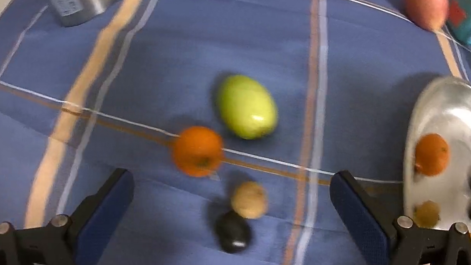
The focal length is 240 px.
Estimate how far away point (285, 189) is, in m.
0.16
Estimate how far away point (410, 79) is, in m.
0.20
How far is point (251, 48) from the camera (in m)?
0.22
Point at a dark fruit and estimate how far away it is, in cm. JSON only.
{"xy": [233, 230], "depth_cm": 13.2}
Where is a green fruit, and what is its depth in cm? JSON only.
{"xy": [247, 112], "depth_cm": 16.0}
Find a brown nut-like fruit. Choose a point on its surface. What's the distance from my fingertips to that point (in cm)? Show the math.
Where the fingertips would meet: at (229, 162), depth ≈ 13.1 cm
Brown nut-like fruit: at (249, 199), depth ≈ 14.6 cm
Ahead = object depth - fingertip depth = 14.6 - 13.1 = 1.5 cm
Right of the fingertips ≈ 1.3 cm
Down from the fingertips ≈ 3.0 cm
Total distance = √(ahead² + right² + down²) = √(1.5² + 1.3² + 3.0²) = 3.6 cm
